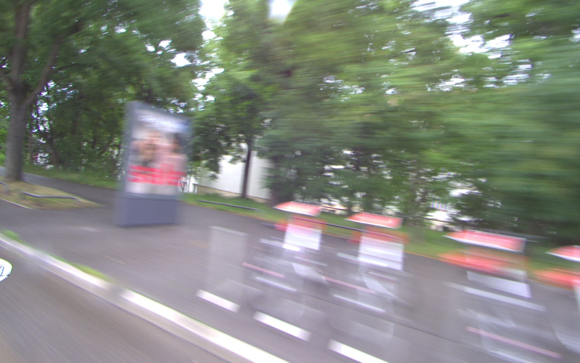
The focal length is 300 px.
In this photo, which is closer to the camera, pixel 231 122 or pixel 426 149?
pixel 426 149

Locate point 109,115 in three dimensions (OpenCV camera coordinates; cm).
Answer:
(-1227, -482, 2015)

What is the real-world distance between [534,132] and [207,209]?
9298 mm

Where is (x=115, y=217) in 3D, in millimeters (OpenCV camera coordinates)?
(-4436, 663, 7505)

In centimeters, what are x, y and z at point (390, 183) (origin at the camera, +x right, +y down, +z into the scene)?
(290, -17, 869)

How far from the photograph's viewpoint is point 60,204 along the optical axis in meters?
8.04

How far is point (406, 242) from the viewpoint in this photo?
27.9 feet

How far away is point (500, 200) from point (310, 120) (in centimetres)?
470

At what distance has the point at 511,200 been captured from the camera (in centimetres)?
666

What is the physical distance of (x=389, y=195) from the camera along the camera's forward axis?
369 inches

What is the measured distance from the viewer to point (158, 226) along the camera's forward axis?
6798 millimetres

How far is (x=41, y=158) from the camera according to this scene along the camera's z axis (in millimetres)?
27031

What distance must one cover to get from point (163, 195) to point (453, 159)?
8.33m

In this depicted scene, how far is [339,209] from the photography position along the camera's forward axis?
115 feet

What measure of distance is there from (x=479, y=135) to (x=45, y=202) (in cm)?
1096

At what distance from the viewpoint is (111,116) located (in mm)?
19423

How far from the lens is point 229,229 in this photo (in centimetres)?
762

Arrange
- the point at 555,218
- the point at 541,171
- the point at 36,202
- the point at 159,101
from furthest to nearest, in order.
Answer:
the point at 159,101, the point at 36,202, the point at 555,218, the point at 541,171

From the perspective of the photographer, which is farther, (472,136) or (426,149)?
(426,149)

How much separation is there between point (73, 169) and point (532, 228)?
25.7 metres

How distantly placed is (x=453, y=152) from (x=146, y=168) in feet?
28.2

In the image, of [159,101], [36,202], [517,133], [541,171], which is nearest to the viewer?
[541,171]

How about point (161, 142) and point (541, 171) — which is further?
point (161, 142)
